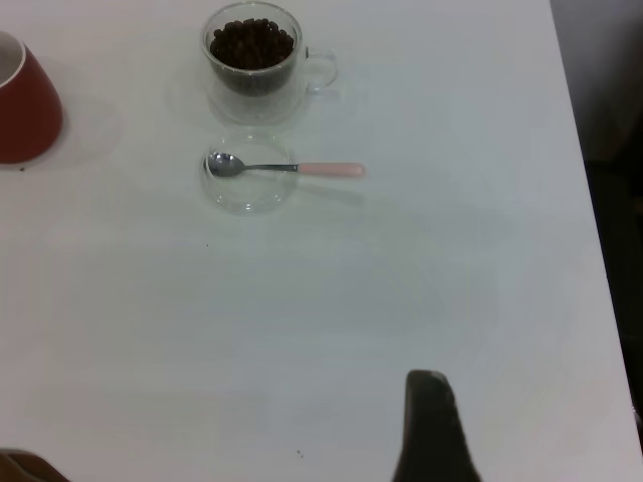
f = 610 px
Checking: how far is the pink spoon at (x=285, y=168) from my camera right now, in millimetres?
550 millimetres
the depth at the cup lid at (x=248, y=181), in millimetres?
542 millimetres
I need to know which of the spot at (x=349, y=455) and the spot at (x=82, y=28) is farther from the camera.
the spot at (x=82, y=28)
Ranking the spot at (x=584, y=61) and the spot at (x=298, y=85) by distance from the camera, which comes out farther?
the spot at (x=584, y=61)
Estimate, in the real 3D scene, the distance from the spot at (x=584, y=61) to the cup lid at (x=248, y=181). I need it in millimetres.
686 millimetres
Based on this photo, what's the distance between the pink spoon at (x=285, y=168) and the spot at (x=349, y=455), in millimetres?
252 millimetres
